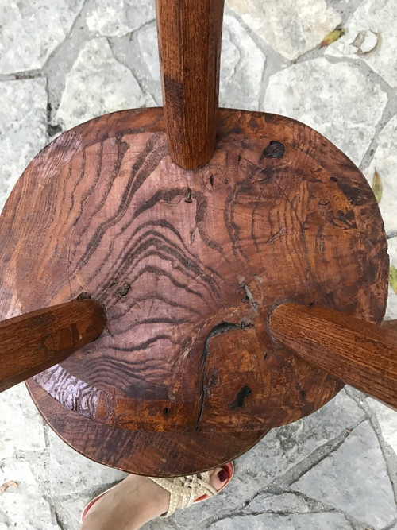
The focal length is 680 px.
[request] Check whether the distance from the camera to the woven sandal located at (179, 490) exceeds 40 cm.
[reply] Yes.
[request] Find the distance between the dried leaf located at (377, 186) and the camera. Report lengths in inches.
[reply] 38.2 in.
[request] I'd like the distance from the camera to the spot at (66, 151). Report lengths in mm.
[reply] 666 mm.
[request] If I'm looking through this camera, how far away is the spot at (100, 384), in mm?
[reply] 644 mm.
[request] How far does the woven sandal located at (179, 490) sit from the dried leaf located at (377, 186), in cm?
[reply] 51.6 cm.
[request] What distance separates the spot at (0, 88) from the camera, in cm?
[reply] 95.8 cm.
